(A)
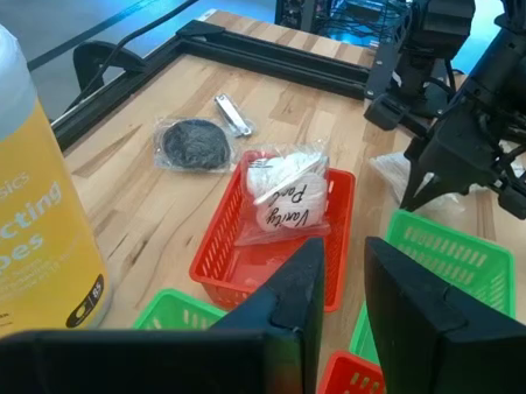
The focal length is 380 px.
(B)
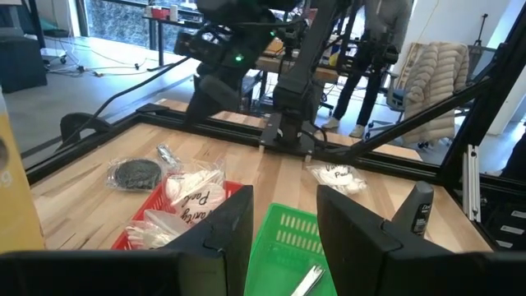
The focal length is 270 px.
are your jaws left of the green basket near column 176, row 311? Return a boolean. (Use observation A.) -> false
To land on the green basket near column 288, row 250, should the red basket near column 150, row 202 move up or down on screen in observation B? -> down
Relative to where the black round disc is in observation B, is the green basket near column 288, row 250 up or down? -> down
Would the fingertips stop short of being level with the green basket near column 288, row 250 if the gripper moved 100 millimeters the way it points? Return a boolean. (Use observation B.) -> true
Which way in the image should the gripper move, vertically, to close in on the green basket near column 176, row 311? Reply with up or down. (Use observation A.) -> down
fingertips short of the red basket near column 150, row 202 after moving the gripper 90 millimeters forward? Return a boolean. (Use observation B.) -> true
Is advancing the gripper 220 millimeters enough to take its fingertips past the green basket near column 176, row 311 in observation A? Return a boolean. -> true
